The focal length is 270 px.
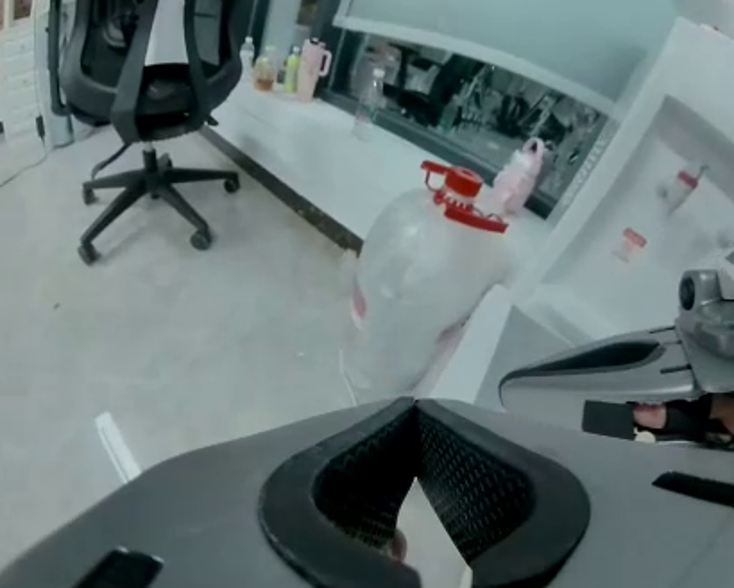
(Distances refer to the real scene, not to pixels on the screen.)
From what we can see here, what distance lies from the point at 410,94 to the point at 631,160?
1046 millimetres

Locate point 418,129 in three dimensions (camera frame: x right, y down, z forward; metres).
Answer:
(0.181, -0.623, 0.906)

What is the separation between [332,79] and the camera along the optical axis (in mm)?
1083

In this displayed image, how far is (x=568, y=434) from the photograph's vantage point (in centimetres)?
6.3

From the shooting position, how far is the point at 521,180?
562 millimetres

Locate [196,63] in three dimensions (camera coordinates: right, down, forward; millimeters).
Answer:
(-434, -531, 475)

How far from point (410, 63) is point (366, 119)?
0.475 metres

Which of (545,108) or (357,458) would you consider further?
(545,108)

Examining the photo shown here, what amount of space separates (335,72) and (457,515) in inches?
59.39

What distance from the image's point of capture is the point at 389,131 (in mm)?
953

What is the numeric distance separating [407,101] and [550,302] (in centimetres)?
108.3

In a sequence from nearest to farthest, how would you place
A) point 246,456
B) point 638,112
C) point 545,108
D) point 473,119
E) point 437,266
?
point 246,456
point 638,112
point 437,266
point 545,108
point 473,119

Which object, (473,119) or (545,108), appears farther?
(473,119)

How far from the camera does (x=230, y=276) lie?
31.12 inches

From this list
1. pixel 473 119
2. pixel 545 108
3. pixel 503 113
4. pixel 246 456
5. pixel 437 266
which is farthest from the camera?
pixel 473 119

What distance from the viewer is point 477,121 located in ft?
2.752

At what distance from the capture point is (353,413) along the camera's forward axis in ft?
0.318

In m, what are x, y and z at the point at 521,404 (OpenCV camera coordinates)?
(0.078, 0.059, 0.123)

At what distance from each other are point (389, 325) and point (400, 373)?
6.92 inches

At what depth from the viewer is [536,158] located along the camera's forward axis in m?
0.536

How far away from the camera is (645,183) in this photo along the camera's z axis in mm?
203

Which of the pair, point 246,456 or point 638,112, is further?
point 638,112

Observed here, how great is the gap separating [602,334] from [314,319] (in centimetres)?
66.2
